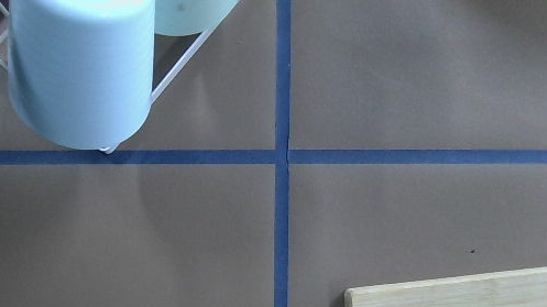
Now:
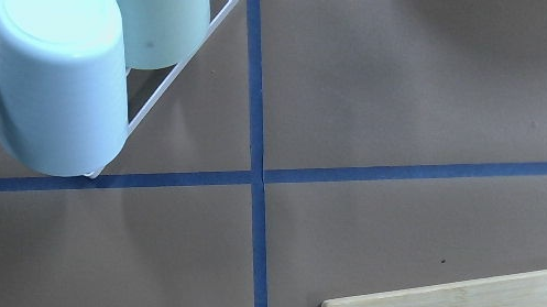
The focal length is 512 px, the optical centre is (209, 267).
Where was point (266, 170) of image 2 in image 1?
[291, 149]
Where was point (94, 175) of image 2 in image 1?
[109, 150]
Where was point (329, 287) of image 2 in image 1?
[353, 275]
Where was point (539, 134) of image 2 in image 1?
out of view
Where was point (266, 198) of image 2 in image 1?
[291, 180]
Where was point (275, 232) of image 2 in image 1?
[299, 216]
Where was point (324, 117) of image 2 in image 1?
[354, 95]
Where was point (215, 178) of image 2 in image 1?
[237, 157]
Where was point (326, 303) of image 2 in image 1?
[350, 291]
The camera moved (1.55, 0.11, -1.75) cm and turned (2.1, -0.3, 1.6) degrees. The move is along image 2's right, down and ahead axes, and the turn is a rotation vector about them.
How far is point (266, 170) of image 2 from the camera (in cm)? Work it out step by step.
Match in image 1: (291, 149)
Lens distortion: small
Without the rotation = (291, 149) rotated by (-2.1, 0.3, -1.6) degrees = (290, 166)
Parallax in x = 290 - 266 = 24 px
Pixels from centre = 290 - 209 = 81 px
Depth = (focal length × move right - pixels from centre × move ahead) / parallax = (512 × 1.55 - 81 × (-1.75)) / 24 = (793.6 - (-141.75)) / 24 = 935.35 / 24 = 39.0 cm
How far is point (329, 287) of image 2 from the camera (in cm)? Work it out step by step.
Match in image 1: (353, 275)
Lens distortion: small
Without the rotation = (353, 275) rotated by (-2.1, 0.3, -1.6) degrees = (356, 290)
Parallax in x = 356 - 329 = 27 px
Pixels from centre = 356 - 209 = 147 px
Depth = (focal length × move right - pixels from centre × move ahead) / parallax = (512 × 1.55 - 147 × (-1.75)) / 27 = (793.6 - (-257.25)) / 27 = 1050.85 / 27 = 38.9 cm
